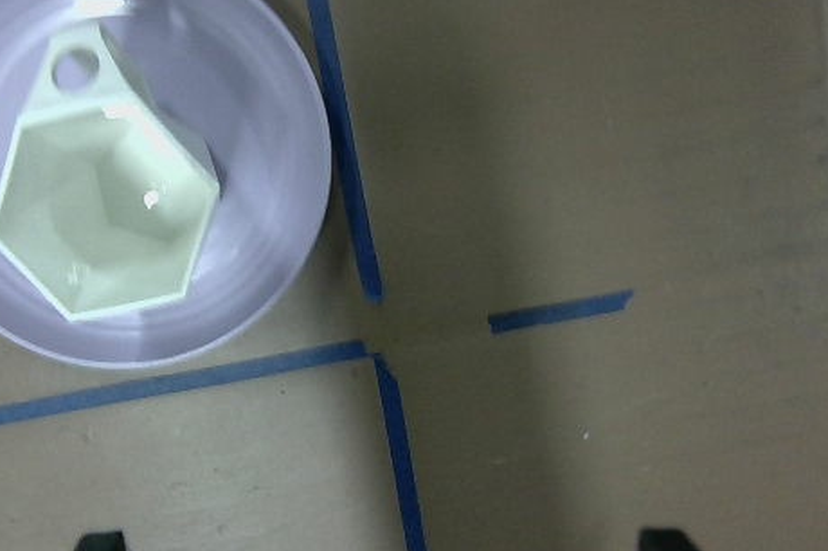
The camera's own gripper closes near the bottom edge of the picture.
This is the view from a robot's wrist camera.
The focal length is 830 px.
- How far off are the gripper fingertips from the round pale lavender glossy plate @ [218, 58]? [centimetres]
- The round pale lavender glossy plate @ [218, 58] is 28.1 cm away.
